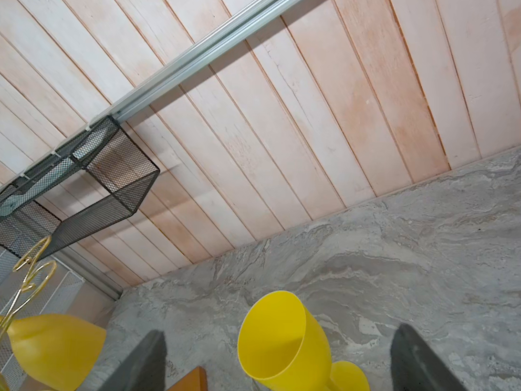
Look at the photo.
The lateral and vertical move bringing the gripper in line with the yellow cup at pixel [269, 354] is 0.008 m to the left and 0.252 m down.
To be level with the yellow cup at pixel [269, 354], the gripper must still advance 0.171 m.
